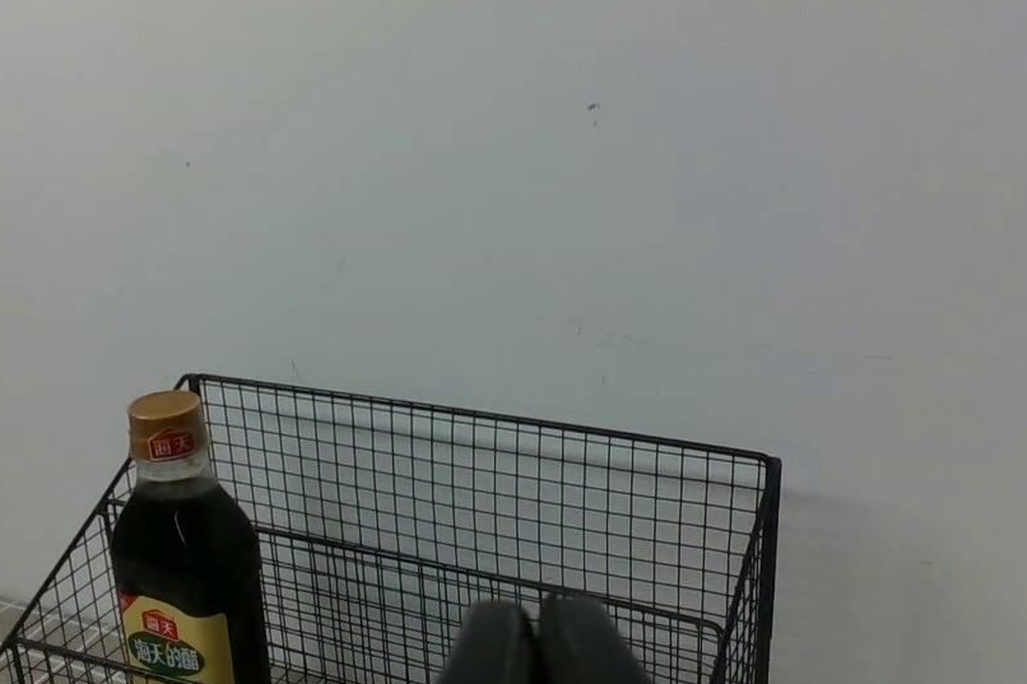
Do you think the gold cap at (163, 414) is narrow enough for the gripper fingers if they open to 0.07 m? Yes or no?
yes
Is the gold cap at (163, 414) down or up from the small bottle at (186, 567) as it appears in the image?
up
